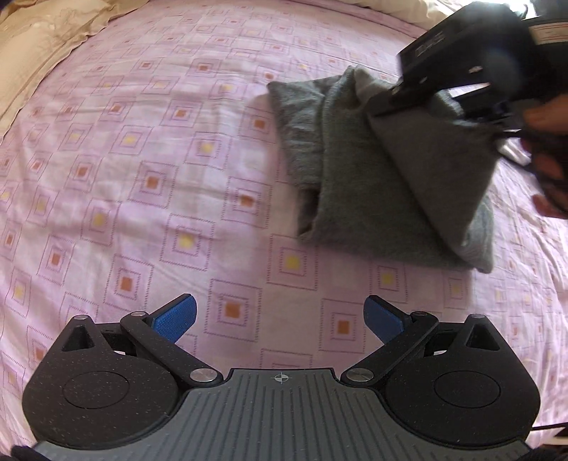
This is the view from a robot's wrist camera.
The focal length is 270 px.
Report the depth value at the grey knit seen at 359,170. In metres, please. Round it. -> From the viewpoint of this photo, the grey knit seen at 359,170 is 0.22 m away.
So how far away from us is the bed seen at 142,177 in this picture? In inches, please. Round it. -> The distance from the camera to the bed seen at 142,177 is 8 in.
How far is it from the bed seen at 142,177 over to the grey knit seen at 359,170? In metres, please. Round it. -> A straight line from the bed seen at 142,177 to the grey knit seen at 359,170 would be 0.18 m long.
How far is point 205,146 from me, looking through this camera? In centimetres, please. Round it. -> The range from the camera to point 205,146 is 22 cm.
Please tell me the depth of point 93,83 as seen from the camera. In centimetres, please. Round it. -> Relative to the camera, point 93,83 sits at a depth of 23 cm.
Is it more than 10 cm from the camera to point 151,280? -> yes
